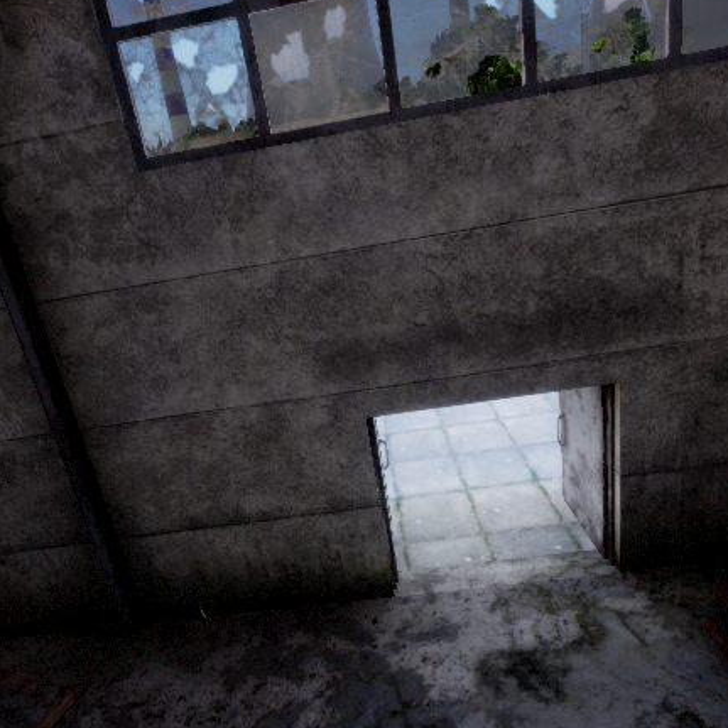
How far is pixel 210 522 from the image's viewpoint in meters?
5.69

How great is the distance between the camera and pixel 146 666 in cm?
558

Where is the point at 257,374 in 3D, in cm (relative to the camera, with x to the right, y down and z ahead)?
(-104, 9, 513)

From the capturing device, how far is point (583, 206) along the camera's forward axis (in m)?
4.73

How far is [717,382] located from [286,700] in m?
4.98

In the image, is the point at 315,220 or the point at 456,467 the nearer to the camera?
the point at 315,220

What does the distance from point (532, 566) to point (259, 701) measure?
3241 mm

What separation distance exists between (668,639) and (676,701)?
639 mm

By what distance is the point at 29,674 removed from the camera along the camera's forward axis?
18.5 feet

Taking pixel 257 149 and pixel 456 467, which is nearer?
pixel 257 149

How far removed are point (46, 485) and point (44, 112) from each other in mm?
3661

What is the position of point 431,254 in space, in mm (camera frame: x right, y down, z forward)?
(579, -973, 4810)

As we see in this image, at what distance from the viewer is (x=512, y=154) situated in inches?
179

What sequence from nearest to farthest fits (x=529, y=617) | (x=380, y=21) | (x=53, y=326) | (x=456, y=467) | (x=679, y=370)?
1. (x=380, y=21)
2. (x=53, y=326)
3. (x=679, y=370)
4. (x=529, y=617)
5. (x=456, y=467)

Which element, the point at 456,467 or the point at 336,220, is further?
the point at 456,467

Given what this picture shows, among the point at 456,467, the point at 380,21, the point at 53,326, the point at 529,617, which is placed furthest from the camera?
the point at 456,467

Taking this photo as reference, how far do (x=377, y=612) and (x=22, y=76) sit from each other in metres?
6.07

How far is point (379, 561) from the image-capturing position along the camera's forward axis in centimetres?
592

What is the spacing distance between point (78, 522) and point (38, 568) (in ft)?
2.74

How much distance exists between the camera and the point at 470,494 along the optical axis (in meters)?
7.87

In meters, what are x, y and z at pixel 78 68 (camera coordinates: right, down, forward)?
(-2.33, -2.41, 4.17)

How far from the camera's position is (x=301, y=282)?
4.85 meters

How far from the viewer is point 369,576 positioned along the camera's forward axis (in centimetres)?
599
